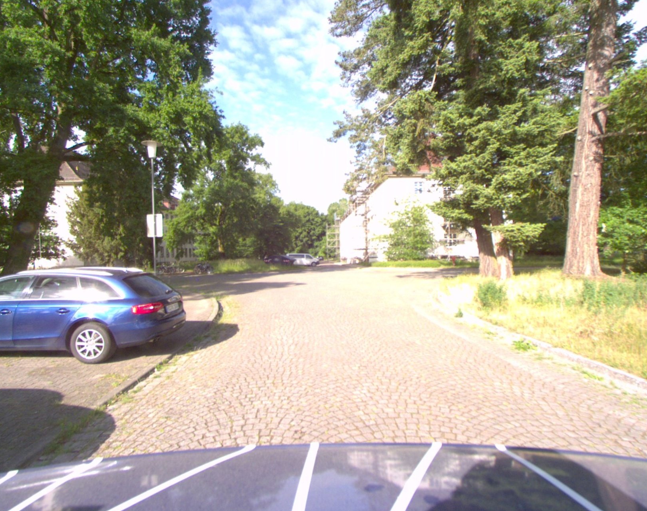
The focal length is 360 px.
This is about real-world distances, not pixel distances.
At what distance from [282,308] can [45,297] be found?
6.82 m

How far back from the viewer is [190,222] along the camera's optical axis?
5357cm

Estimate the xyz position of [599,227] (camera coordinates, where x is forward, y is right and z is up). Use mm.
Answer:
(12724, 9496, 945)

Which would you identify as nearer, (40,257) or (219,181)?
(40,257)

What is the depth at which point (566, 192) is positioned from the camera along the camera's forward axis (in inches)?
637

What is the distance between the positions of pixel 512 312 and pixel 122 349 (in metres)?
7.99

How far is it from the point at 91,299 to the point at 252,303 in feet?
24.5

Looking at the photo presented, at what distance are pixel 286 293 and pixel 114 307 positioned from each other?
34.7ft

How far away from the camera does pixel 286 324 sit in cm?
893

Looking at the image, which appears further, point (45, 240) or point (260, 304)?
point (45, 240)

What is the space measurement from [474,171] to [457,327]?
6.69 metres

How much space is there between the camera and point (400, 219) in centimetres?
4128

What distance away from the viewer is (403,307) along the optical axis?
1141cm

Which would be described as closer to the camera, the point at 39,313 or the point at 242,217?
the point at 39,313

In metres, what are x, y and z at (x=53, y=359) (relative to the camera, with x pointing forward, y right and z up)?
(5.26, -4.03, -1.54)

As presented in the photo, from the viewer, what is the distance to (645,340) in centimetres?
527

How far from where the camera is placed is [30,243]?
19811 millimetres

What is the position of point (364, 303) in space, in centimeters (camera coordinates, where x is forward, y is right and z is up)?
(1239, 140, -163)

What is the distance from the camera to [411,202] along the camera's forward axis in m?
43.8

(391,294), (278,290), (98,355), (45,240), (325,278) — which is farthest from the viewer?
(45,240)

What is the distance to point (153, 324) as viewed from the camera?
5655 millimetres

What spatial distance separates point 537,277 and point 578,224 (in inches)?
98.5

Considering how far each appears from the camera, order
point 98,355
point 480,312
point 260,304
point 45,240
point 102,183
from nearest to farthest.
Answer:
point 98,355 < point 480,312 < point 260,304 < point 102,183 < point 45,240
